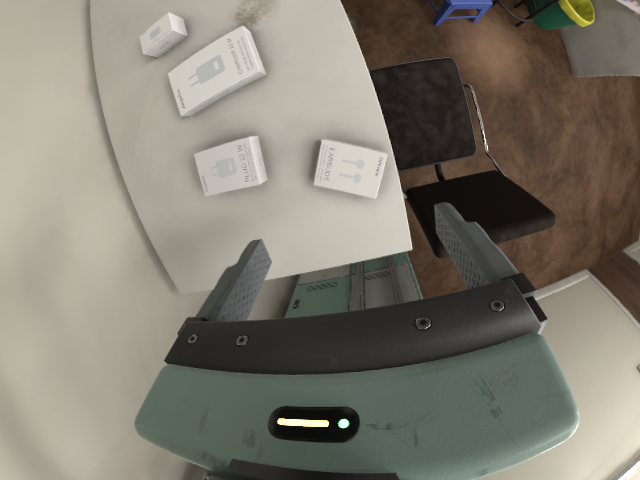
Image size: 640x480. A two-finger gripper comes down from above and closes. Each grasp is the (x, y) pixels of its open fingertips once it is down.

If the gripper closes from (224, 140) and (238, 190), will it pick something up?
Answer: Yes

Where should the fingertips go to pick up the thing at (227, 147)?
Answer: [[226, 137], [239, 192]]

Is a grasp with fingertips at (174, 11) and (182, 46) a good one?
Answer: Yes

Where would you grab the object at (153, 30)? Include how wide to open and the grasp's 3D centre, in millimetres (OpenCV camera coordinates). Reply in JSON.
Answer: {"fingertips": [[152, 58], [185, 19]], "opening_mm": 90, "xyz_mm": [-257, -340, 257]}

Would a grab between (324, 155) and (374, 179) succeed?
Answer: No

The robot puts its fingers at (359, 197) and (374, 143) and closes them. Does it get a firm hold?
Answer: Yes

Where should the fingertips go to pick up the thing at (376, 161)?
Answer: [[343, 196], [356, 137]]

